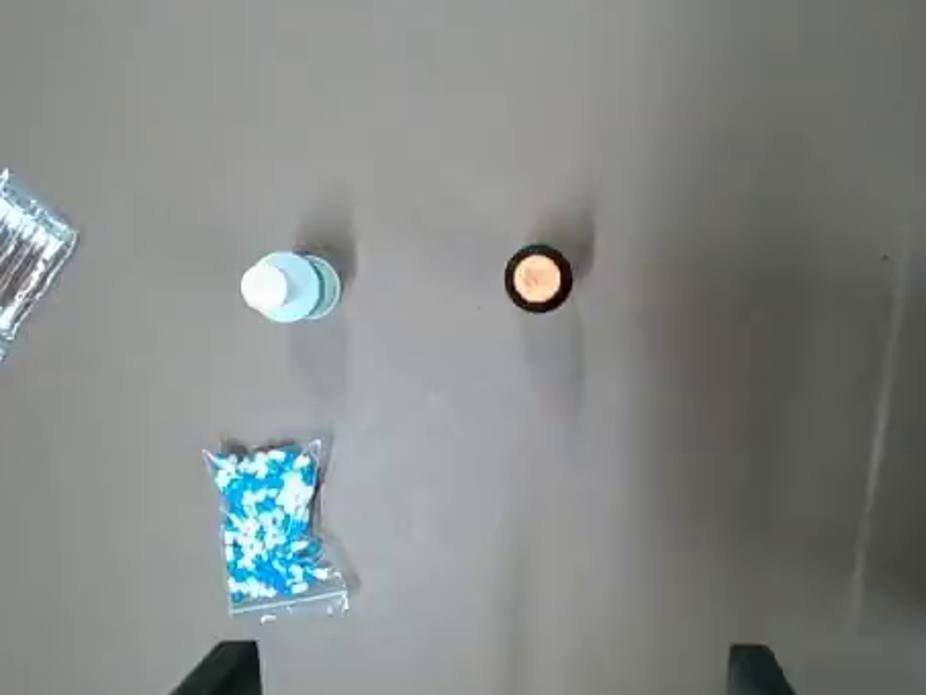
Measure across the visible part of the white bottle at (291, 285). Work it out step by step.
Real span ≈ 4.5 cm
Endpoints: (291, 252), (291, 321)
Span in the image = 321 - 252 = 69 px
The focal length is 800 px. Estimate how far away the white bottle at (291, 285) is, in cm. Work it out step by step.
Depth = focal length × real span / span in the image = 800 × 4.5 / 69 = 52.2 cm
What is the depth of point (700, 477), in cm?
60.4
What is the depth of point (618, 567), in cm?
61.3
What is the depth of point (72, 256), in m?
0.592
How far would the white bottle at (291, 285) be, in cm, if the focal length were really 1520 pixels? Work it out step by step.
Depth = focal length × real span / span in the image = 1520 × 4.5 / 69 = 99.1 cm
